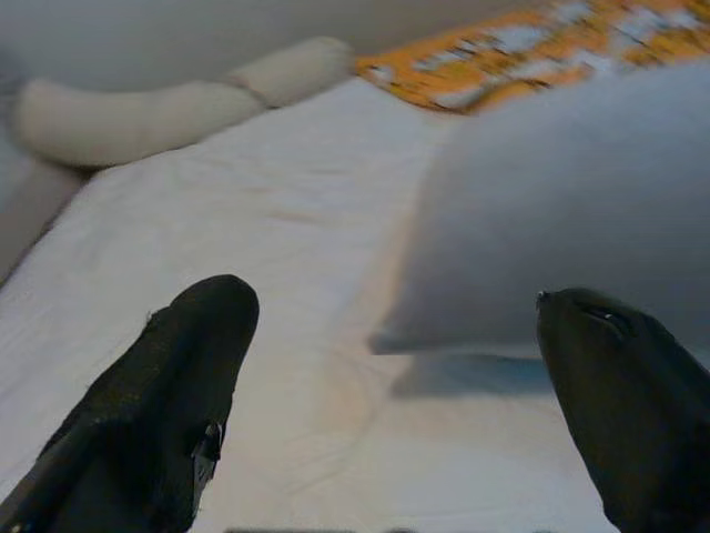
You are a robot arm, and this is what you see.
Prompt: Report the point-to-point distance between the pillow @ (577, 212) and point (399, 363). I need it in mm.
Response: 170 millimetres

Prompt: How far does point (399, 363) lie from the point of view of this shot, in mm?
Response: 338 millimetres

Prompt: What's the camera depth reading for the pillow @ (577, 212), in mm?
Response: 224 millimetres

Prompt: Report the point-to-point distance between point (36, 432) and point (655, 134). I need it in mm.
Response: 501 millimetres

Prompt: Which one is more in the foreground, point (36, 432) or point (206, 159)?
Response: Point (36, 432)

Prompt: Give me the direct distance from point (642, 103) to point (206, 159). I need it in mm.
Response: 778 millimetres

